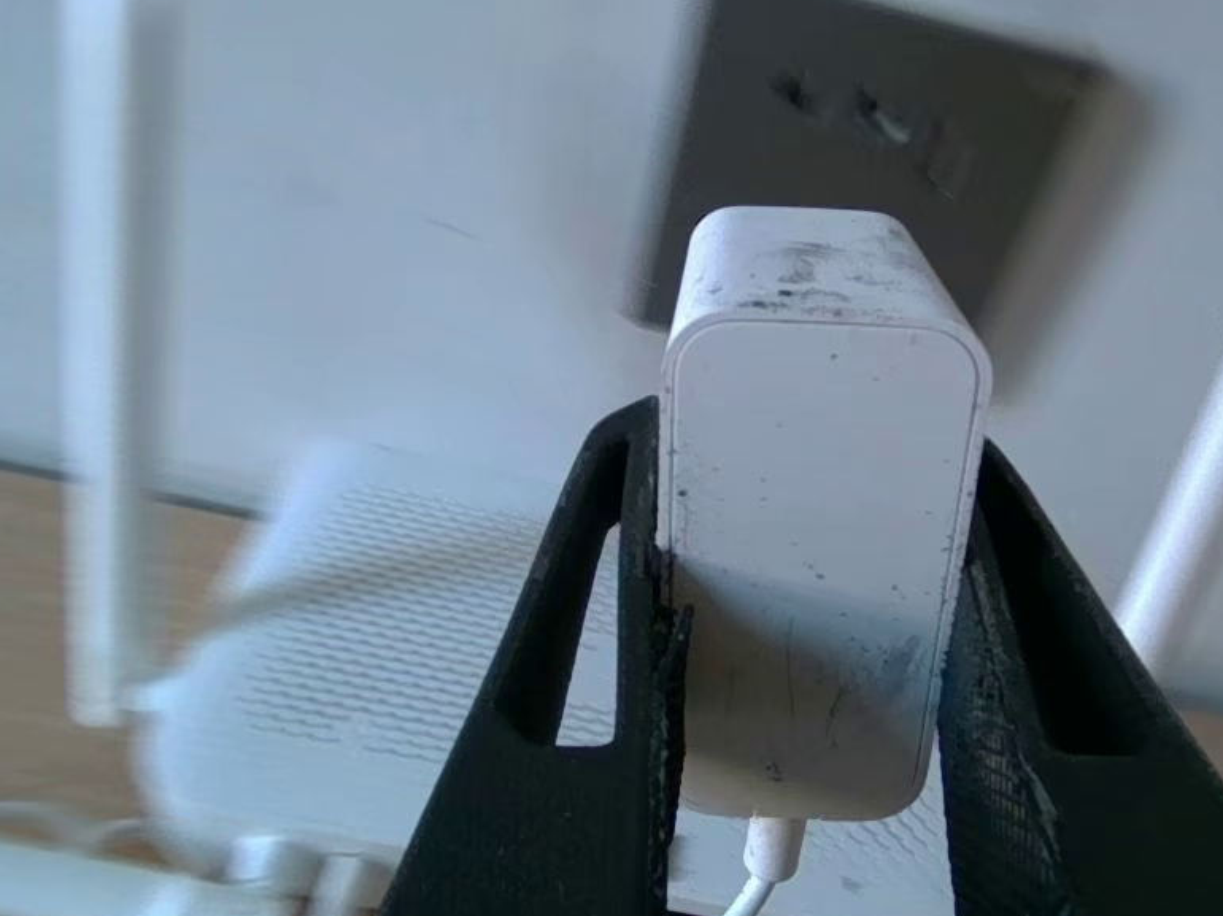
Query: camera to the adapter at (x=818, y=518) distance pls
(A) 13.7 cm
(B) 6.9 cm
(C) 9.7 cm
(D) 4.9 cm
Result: C
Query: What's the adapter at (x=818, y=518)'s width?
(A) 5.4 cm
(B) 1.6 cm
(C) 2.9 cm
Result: C
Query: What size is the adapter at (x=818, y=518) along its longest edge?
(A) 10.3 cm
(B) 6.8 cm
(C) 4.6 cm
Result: B
